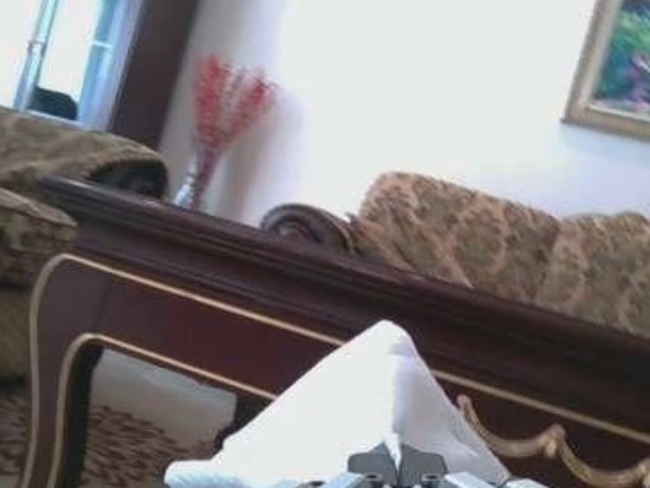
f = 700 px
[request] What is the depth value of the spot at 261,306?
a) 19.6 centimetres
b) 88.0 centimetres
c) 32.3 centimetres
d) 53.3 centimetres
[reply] b
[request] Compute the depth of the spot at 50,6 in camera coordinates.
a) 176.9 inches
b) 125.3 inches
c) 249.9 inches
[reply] b
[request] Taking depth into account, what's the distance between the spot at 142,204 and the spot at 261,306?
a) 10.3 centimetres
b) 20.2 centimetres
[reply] b
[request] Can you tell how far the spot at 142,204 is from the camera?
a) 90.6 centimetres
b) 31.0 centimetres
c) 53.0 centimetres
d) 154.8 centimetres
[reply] a
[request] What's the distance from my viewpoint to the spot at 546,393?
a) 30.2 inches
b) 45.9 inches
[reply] a
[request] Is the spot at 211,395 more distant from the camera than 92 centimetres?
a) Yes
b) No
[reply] a
